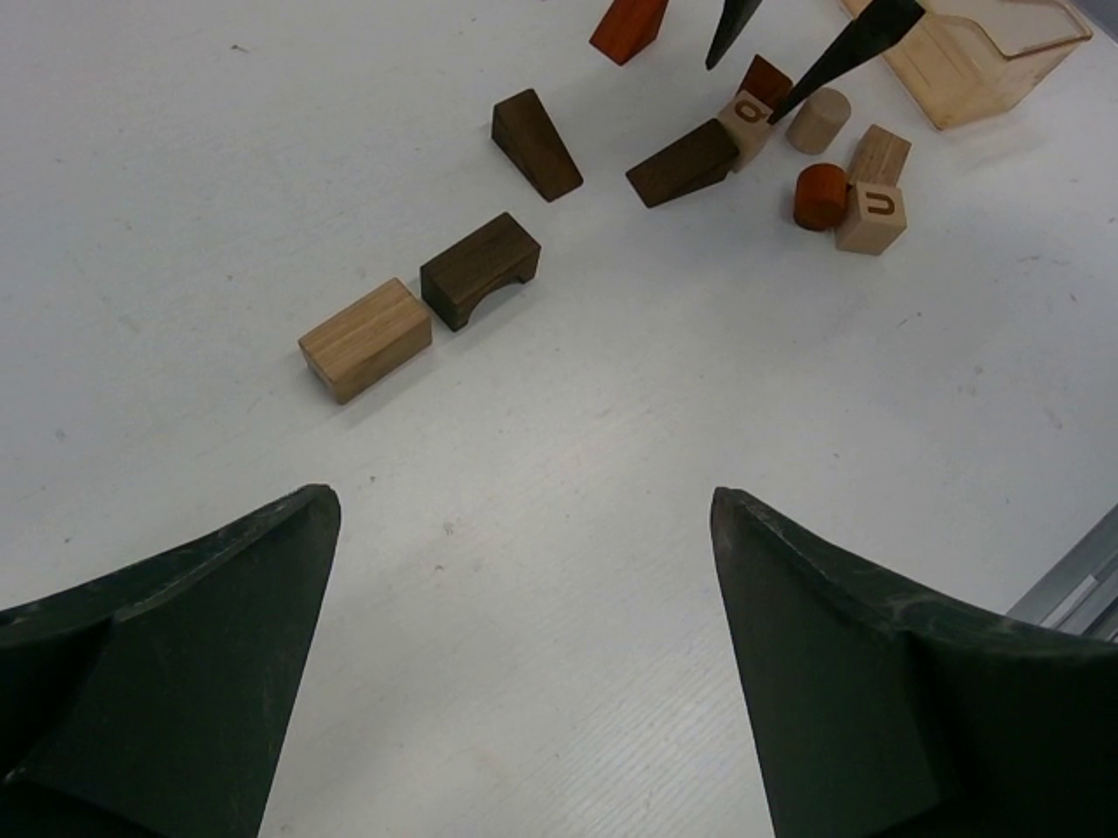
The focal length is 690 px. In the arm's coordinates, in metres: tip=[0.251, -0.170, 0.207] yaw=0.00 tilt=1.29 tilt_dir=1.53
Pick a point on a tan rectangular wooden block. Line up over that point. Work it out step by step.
Tan rectangular wooden block: at (381, 330)
Spot straight below the gripper: (475, 619)
Error right in the image: about -0.054 m
Error up in the image: about 0.131 m
Image right, in the arm's axes = (cos(yaw), sin(yaw)) = (cos(0.00), sin(0.00)) = (1.000, 0.000)
Image up, in the arm's axes = (-sin(yaw), cos(yaw)) = (0.000, 1.000)
Move = error right * image right + error up * image up = -0.054 * (1.000, 0.000) + 0.131 * (0.000, 1.000) = (-0.054, 0.131) m
Target = tip + move = (0.251, -0.170) + (-0.054, 0.131) = (0.197, -0.039) m
Length of the move = sqrt((-0.054)^2 + 0.131^2) = 0.142 m
Lined up before the move (within 0.02 m)? 0.142 >= 0.02, so no
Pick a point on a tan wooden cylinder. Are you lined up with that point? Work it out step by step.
Tan wooden cylinder: at (825, 112)
Spot straight below the gripper: (475, 619)
Error right in the image: about 0.205 m
Error up in the image: about 0.310 m
Image right, in the arm's axes = (cos(yaw), sin(yaw)) = (cos(0.00), sin(0.00)) = (1.000, 0.000)
Image up, in the arm's axes = (-sin(yaw), cos(yaw)) = (0.000, 1.000)
Move = error right * image right + error up * image up = 0.205 * (1.000, 0.000) + 0.310 * (0.000, 1.000) = (0.205, 0.310) m
Target = tip + move = (0.251, -0.170) + (0.205, 0.310) = (0.456, 0.140) m
Length of the move = sqrt(0.205^2 + 0.310^2) = 0.372 m
Lined up (within 0.02 m)? 0.372 >= 0.02, so no
